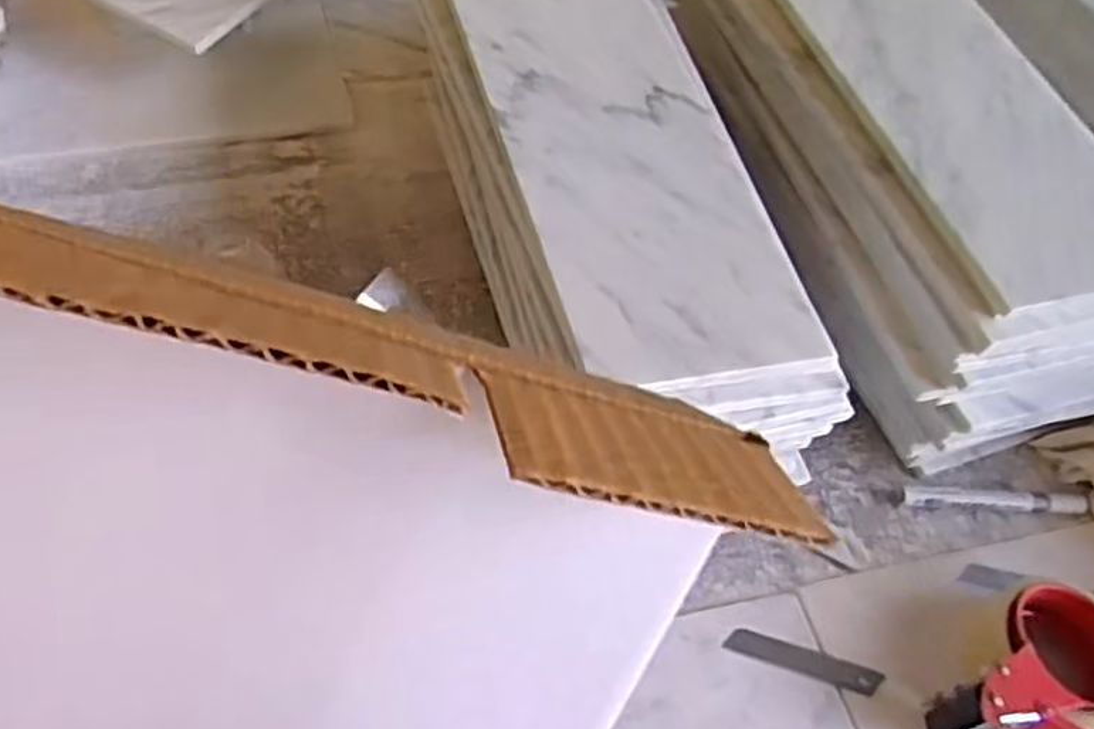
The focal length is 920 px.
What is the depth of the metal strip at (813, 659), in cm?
58.7
